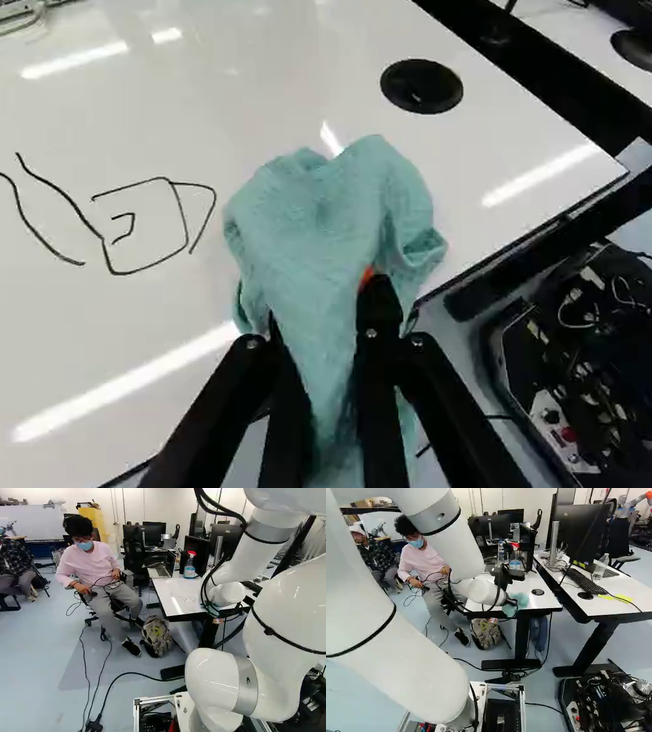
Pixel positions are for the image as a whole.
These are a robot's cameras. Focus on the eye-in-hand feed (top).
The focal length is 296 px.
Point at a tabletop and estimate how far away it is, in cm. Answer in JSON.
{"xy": [89, 342], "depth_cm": 19.3}
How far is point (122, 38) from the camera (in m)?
0.359
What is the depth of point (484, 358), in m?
0.865
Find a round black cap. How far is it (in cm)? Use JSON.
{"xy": [421, 87], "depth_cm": 31.8}
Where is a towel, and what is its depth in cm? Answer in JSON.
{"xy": [330, 217], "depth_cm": 15.0}
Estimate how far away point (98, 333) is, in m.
0.196
